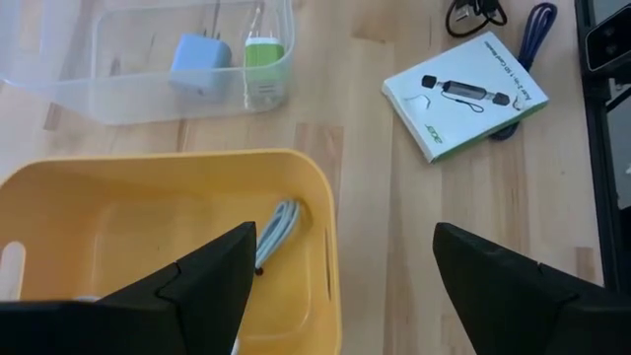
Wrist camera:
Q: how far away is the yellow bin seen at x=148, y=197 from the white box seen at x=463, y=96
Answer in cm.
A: About 28.3 cm.
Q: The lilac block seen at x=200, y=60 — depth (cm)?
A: About 26.7 cm.
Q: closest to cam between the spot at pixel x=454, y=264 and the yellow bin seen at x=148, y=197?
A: The spot at pixel x=454, y=264.
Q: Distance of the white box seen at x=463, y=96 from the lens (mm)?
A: About 281 mm.
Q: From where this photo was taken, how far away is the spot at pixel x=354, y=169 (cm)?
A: About 28.5 cm.
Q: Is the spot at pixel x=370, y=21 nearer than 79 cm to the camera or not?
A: Yes.
